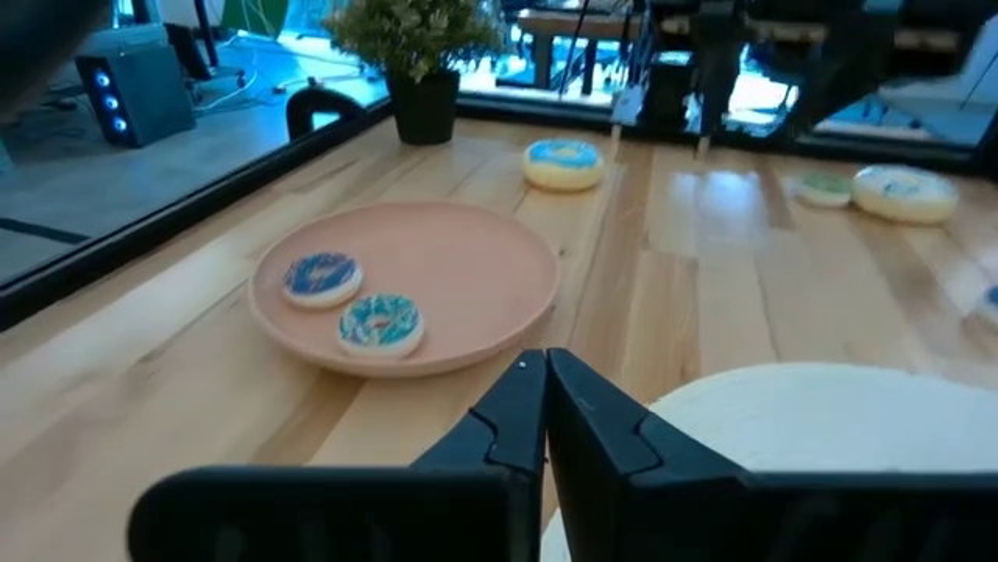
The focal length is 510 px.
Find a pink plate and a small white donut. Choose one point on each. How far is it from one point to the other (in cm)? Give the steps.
Pink plate: pixel (448, 255), depth ≈ 38.5 cm
Small white donut: pixel (563, 163), depth ≈ 49.9 cm
Offset across the image ≈ 14.1 cm
Depth offset = 49.9 - 38.5 = 11.4 cm
Straight-line distance = sqrt(offset across the image^2 + depth offset^2) = sqrt(14.1^2 + 11.4^2) = 18.1 cm
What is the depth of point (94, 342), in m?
0.296
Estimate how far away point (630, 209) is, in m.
0.482
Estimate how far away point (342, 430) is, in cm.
24.9
